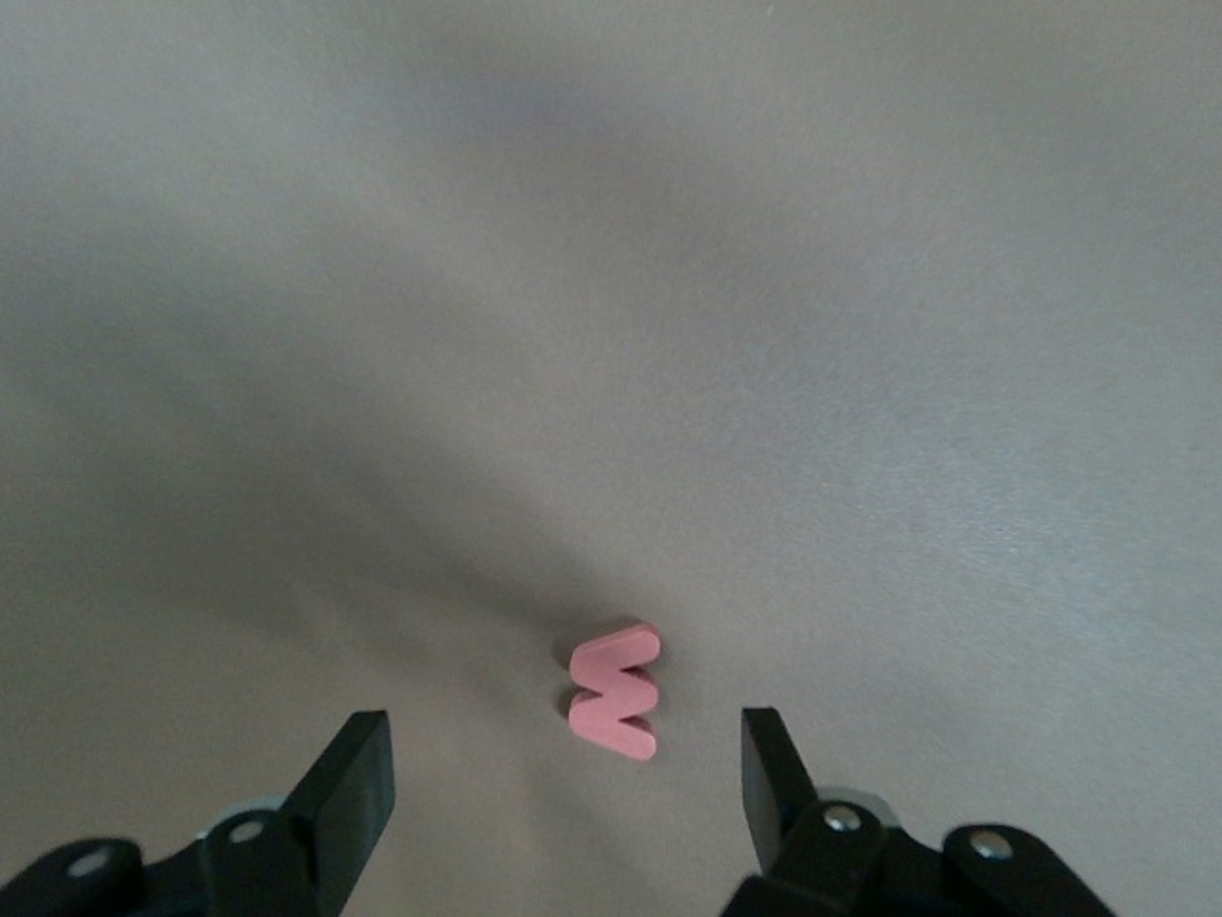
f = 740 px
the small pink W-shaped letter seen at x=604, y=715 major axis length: 3.3 cm
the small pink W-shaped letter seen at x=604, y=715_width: 1.9 cm
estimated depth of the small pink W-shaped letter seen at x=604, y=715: 20.2 cm
